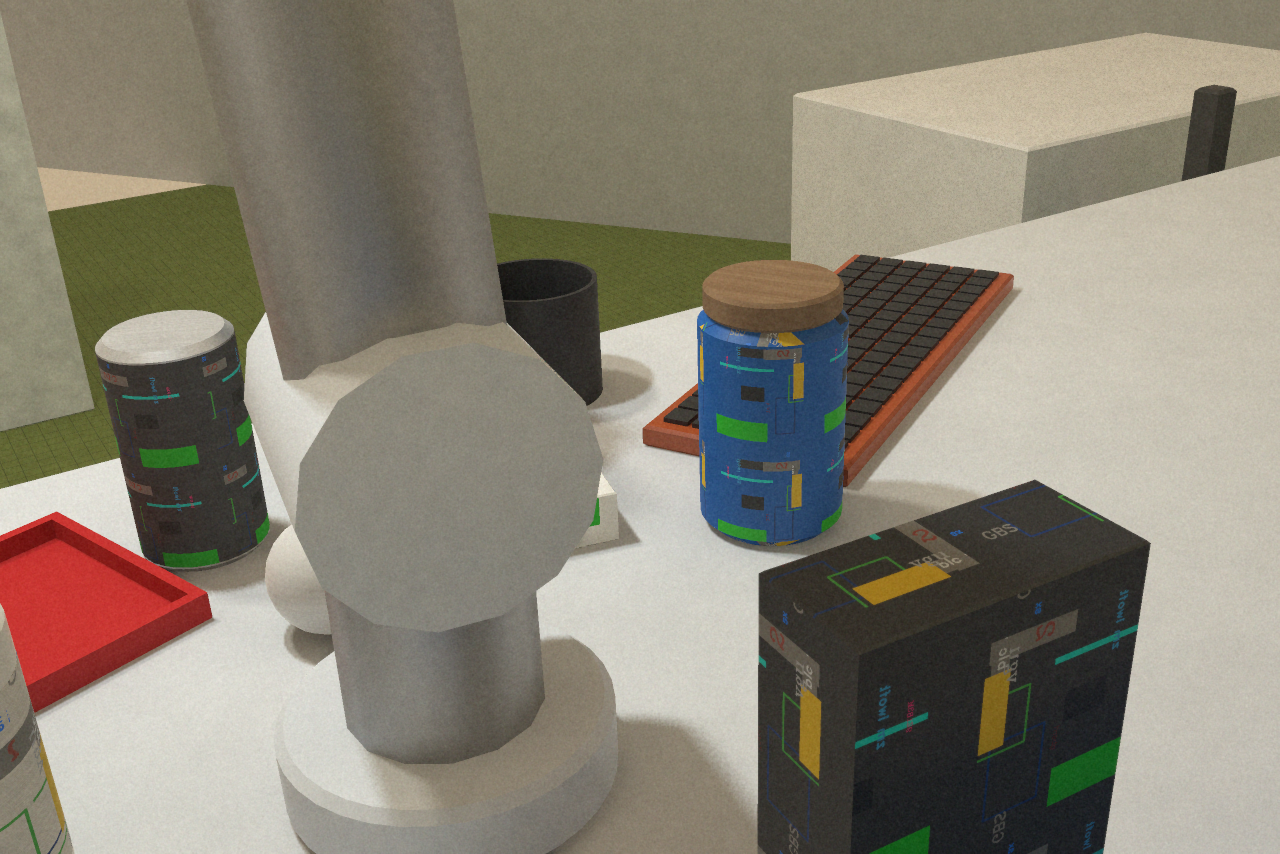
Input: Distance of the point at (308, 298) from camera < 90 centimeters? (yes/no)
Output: yes
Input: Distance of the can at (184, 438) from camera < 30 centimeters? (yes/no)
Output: no
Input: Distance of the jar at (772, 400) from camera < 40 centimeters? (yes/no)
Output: no
